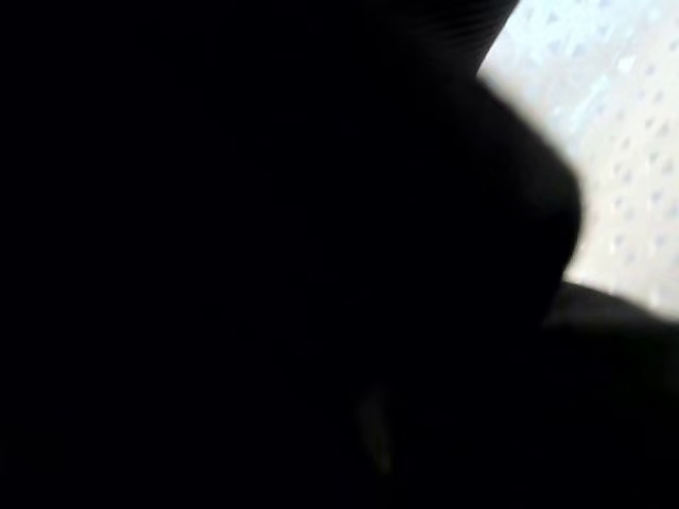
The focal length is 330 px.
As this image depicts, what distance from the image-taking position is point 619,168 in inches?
6.55

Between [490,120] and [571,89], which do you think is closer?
[490,120]

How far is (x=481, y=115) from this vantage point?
8.9 centimetres

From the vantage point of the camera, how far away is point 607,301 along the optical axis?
0.076 metres

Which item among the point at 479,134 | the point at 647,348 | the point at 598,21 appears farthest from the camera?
the point at 598,21

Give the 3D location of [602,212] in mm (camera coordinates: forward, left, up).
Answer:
(172, -144, 30)

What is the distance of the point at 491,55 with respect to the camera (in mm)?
167

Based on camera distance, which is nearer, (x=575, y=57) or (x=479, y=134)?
(x=479, y=134)

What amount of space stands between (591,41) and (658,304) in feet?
0.393

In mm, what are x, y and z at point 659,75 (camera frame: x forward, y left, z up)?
(147, -152, 88)

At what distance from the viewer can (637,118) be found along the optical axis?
0.158 m

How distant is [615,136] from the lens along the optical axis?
0.542ft

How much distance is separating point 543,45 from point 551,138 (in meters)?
0.044

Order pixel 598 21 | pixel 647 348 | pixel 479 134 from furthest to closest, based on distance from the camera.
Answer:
pixel 598 21 > pixel 479 134 > pixel 647 348

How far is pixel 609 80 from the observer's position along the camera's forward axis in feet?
0.514

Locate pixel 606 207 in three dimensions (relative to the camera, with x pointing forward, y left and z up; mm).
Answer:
(169, -144, 32)

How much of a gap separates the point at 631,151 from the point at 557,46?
2.46 inches

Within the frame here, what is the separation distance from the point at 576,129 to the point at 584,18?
0.049 m

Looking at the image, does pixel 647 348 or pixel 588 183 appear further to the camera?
pixel 588 183

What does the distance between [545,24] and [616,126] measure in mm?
61

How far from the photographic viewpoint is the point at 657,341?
6.3cm

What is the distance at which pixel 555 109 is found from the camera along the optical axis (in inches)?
6.71

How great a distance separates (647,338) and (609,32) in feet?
0.519
